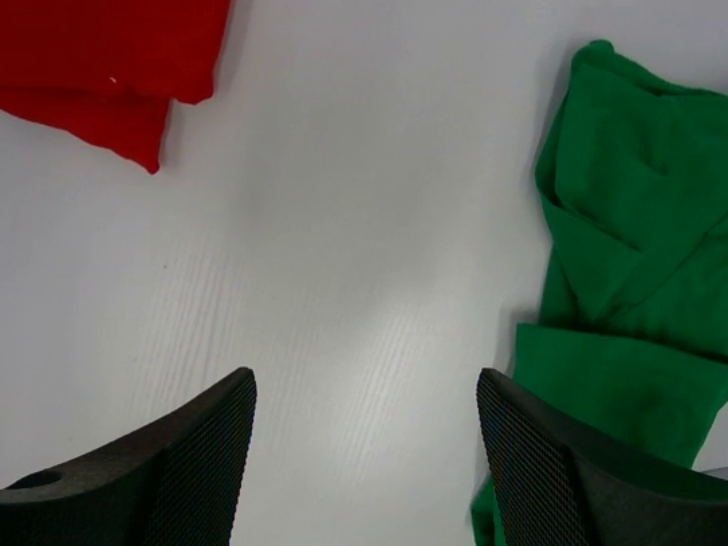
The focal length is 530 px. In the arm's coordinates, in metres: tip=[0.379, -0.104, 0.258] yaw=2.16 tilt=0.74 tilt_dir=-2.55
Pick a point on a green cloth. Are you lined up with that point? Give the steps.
Green cloth: at (672, 184)
Spot straight below the gripper: (368, 298)
Error right in the image: about 0.206 m
Error up in the image: about 0.081 m
Image right, in the arm's axes = (cos(yaw), sin(yaw)) = (cos(2.16), sin(2.16)) = (-0.556, 0.831)
Image up, in the arm's axes = (-sin(yaw), cos(yaw)) = (-0.831, -0.556)
Move = error right * image right + error up * image up = 0.206 * (-0.556, 0.831) + 0.081 * (-0.831, -0.556) = (-0.182, 0.126) m
New position = tip + move = (0.379, -0.104) + (-0.182, 0.126) = (0.197, 0.022) m
Length of the move = sqrt((-0.182)^2 + 0.126^2) = 0.221 m
Lined up (within 0.02 m)? 0.221 >= 0.02, so no
